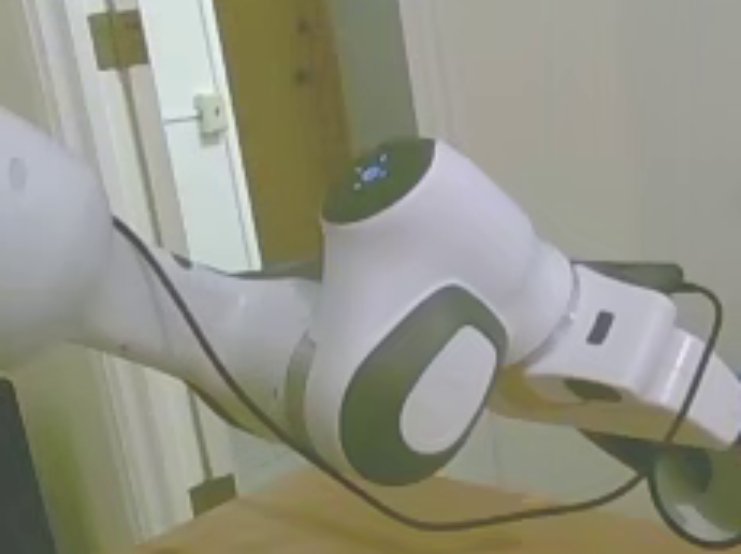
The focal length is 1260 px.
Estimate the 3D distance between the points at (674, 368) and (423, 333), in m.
0.16
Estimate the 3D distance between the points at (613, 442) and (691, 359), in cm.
14.9
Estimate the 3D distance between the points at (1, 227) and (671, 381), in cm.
37.0
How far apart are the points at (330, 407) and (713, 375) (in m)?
0.23
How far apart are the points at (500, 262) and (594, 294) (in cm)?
7.9
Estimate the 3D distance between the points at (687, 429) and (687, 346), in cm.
5.7
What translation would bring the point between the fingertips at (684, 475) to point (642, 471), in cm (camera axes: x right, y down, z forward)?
-2.9, -0.3, -0.2
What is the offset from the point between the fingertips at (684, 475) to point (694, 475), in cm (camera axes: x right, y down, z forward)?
0.1, -0.5, -4.2
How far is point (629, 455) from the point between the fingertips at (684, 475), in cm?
4.5
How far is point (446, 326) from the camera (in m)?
0.64
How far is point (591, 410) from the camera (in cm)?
78.4
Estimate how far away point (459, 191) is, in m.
0.65
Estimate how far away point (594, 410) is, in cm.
78.2
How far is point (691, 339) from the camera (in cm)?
71.9
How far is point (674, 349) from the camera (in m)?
0.72
